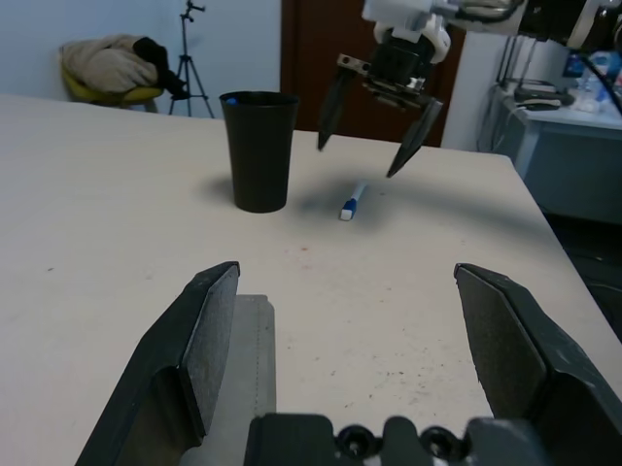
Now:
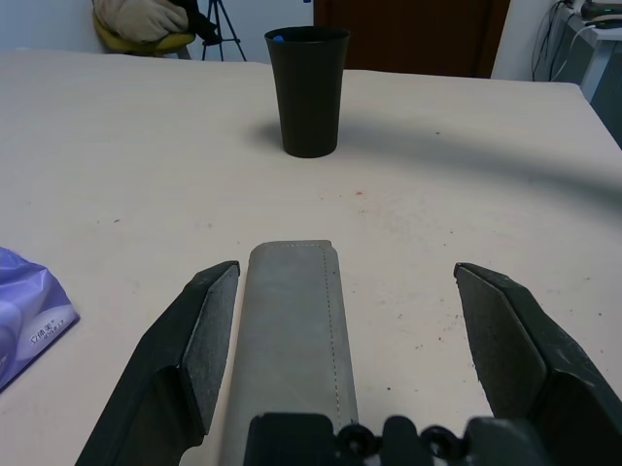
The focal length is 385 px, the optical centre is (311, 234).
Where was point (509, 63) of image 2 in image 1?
[458, 132]
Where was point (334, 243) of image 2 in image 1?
[271, 298]
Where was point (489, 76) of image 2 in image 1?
[438, 144]
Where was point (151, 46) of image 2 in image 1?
[117, 97]
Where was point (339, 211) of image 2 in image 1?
[283, 266]
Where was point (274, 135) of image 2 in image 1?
[226, 190]
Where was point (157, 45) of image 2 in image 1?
[124, 96]
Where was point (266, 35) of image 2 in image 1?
[221, 97]
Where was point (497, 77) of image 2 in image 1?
[444, 145]
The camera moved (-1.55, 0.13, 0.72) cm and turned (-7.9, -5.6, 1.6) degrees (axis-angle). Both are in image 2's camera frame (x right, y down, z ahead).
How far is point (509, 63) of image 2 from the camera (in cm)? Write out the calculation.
Same point in image 1: (458, 132)
Lens distortion: small
With the camera's turn undone = (458, 132) rotated by (7.9, 5.6, -1.6) degrees = (508, 61)
Disparity in y = 61 - 63 = -2 px, too small to triangulate
Depth: about 182.8 cm
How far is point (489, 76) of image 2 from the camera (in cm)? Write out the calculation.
Same point in image 1: (438, 144)
Lens distortion: small
With the camera's turn undone = (438, 144) rotated by (7.9, 5.6, -1.6) degrees = (485, 76)
Disparity in x = 485 - 489 = -4 px, too small to triangulate
Depth: about 189.3 cm
